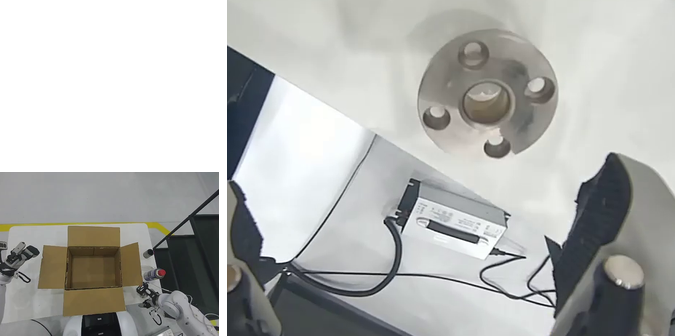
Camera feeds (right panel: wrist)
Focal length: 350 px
Input: How wide is the metal flange at (449, 85) where the fingers would close on it? In mm, please. Just the number.
Output: 55
Input: What's the depth of the metal flange at (449, 85) in this frame? In mm, please. Just the number.
Output: 140
